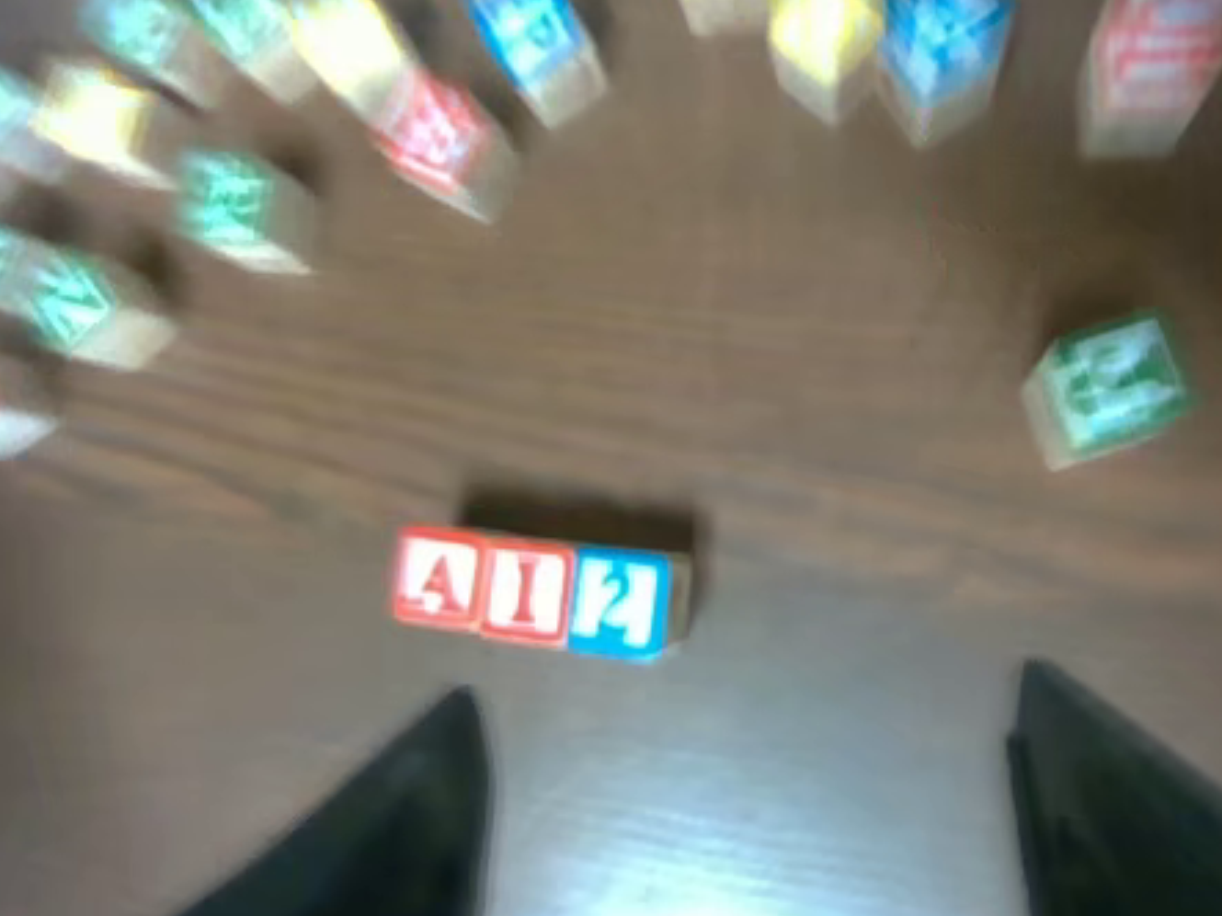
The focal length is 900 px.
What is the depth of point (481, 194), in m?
0.323
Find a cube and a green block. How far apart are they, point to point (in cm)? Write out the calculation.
Cube: pixel (950, 9), depth ≈ 27.6 cm
Green block: pixel (227, 180), depth ≈ 32.5 cm
Gap in the image plane ≈ 25.5 cm
Depth gap = 32.5 - 27.6 = 4.9 cm
Straight-line distance = sqrt(gap in the image plane^2 + depth gap^2) = sqrt(25.5^2 + 4.9^2) = 26.0 cm
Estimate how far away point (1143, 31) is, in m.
0.264
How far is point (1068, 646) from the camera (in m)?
0.274
